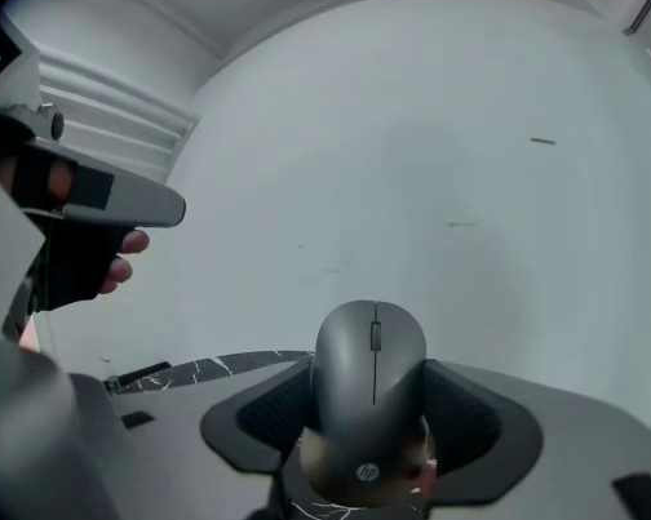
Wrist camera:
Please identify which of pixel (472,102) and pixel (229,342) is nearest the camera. pixel (472,102)
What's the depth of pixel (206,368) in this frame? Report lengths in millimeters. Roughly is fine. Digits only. 497
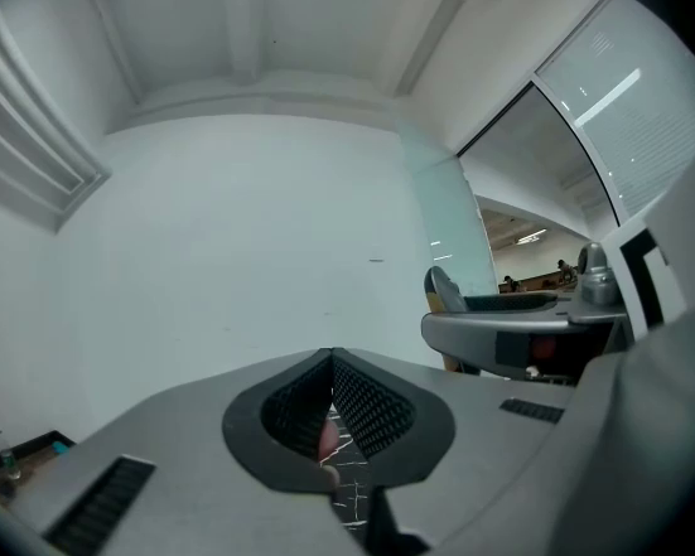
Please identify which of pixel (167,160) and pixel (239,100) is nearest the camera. pixel (167,160)
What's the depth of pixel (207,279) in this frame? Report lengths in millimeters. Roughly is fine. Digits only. 775
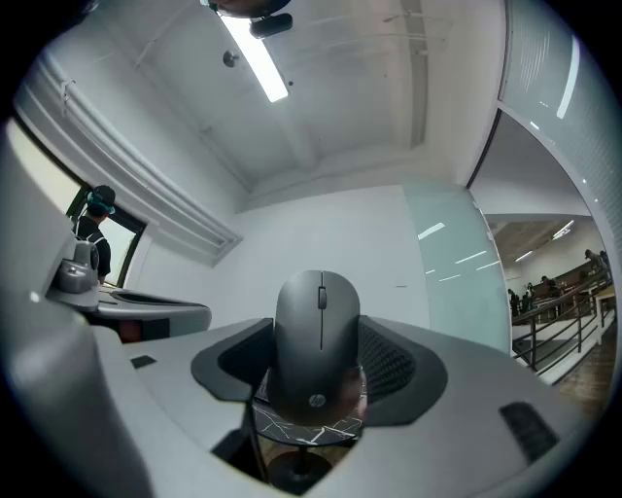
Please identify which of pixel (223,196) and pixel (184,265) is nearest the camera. pixel (184,265)
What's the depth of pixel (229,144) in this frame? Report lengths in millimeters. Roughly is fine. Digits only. 1841
